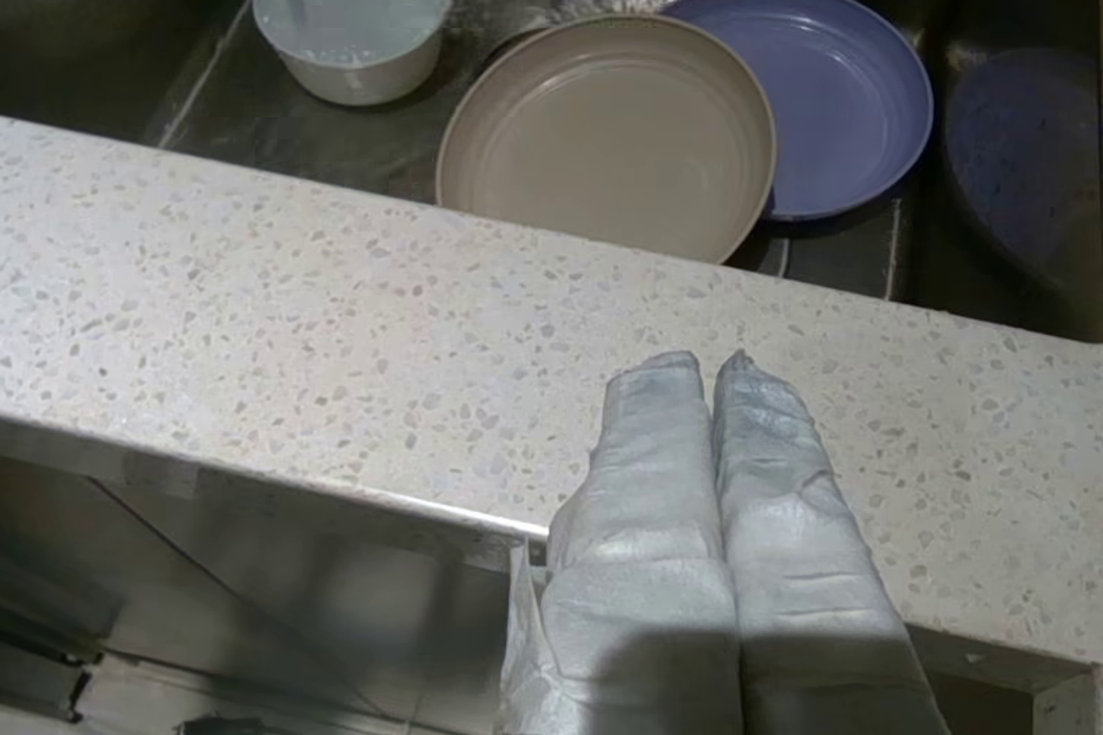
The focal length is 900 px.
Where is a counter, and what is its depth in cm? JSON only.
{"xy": [138, 300], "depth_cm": 25.7}
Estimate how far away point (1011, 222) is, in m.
0.365
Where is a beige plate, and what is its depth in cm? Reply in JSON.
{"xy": [607, 135], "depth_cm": 51.5}
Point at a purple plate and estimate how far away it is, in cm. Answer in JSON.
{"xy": [835, 94], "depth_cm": 55.6}
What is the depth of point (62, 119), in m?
0.473
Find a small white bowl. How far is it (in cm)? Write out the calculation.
Location: (354, 14)
Edge pixels: (255, 23), (444, 23)
Span in pixels = 444 - 255 = 189 px
Actual span ~ 11.2 cm
Depth = focal length * actual span / span in pixels = 900 * 11.2 / 189 = 53.3 cm
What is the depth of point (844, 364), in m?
0.256
